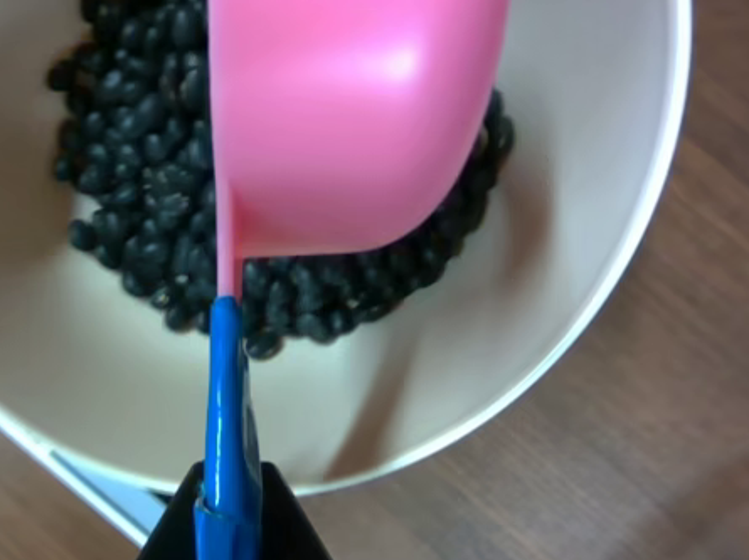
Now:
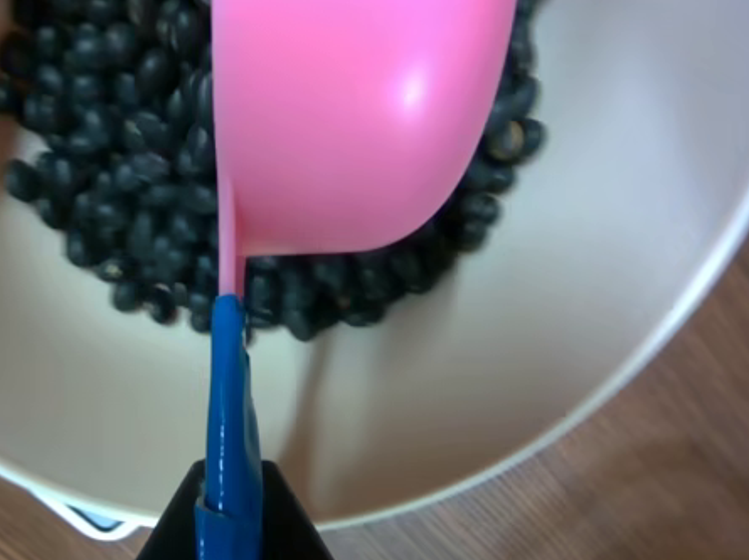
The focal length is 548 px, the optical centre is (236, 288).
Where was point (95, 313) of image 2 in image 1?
[151, 336]
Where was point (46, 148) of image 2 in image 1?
[98, 207]
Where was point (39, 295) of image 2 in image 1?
[99, 324]
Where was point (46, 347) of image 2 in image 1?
[102, 363]
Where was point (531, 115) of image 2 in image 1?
[499, 115]
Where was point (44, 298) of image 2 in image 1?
[103, 326]
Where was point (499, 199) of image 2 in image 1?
[487, 197]
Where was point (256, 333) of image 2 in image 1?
[284, 342]
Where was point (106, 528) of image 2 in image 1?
hidden
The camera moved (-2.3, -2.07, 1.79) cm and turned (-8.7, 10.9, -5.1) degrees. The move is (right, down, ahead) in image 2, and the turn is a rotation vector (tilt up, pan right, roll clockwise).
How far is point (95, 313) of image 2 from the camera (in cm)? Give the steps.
Same point in image 1: (151, 336)
Lens distortion: small
With the camera's turn undone = (151, 336) rotated by (8.7, -10.9, 5.1) degrees = (39, 240)
Disparity in y = 240 − 313 = -73 px
Pixels from centre = 240 − 288 = -48 px
Depth = (focal length × move down − pixels from centre × move ahead) / disparity = (548 × (-2.07) − (-48) × 1.79) / (-73) = (-1134.36 − (-85.92)) / (-73) = -1048.44 / (-73) = 14.4 cm
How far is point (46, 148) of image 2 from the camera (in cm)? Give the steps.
Same point in image 1: (98, 207)
Lens distortion: small
With the camera's turn undone = (98, 207) rotated by (8.7, -10.9, 5.1) degrees = (-15, 92)
Disparity in x = -15 − 46 = -61 px
Pixels from centre = -15 − 236 = -251 px
Depth = (focal length × move right − pixels from centre × move ahead) / disparity = (548 × (-2.3) − (-251) × 1.79) / (-61) = (-1260.4 − (-449.29)) / (-61) = -811.11 / (-61) = 13.3 cm
